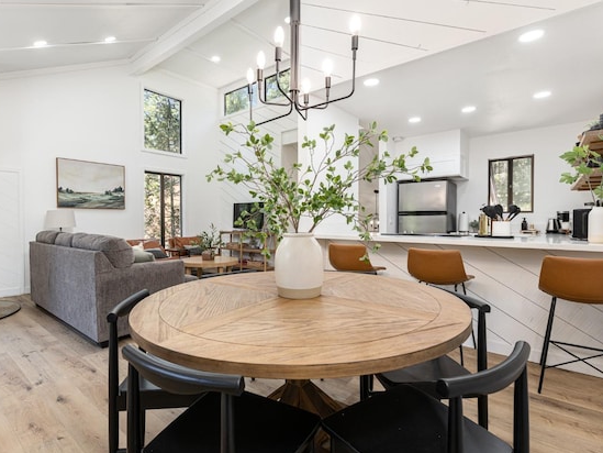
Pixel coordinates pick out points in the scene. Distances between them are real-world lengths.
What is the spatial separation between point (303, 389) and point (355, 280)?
0.59 metres

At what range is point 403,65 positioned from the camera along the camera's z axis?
113 inches

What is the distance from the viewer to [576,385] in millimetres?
2272

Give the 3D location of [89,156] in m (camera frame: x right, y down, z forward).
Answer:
(-3.66, -1.20, 5.58)

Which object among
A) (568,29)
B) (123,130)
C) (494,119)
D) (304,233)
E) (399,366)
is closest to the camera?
(399,366)

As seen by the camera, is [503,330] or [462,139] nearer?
[503,330]

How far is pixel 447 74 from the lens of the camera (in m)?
3.05

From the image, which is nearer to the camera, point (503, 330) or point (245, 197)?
point (503, 330)

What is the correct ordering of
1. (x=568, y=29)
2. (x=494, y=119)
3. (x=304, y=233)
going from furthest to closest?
(x=494, y=119) → (x=568, y=29) → (x=304, y=233)

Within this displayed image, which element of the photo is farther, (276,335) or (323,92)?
(323,92)

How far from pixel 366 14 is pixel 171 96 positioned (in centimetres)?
536

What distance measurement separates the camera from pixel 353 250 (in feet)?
9.36

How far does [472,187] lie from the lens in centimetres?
576

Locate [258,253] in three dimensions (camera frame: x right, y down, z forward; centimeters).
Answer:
(-90, 56, 688)

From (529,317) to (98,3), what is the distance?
202 inches

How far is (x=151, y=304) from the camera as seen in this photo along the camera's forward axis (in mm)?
1273

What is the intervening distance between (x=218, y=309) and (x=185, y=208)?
635 cm

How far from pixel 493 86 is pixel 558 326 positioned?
2.24 meters

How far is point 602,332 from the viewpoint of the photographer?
7.88ft

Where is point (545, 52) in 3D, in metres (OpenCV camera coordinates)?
(1.88, -1.35, 2.69)

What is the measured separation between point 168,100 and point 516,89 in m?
6.23

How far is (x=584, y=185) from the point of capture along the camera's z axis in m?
3.97

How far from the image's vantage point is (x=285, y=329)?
1.01 meters
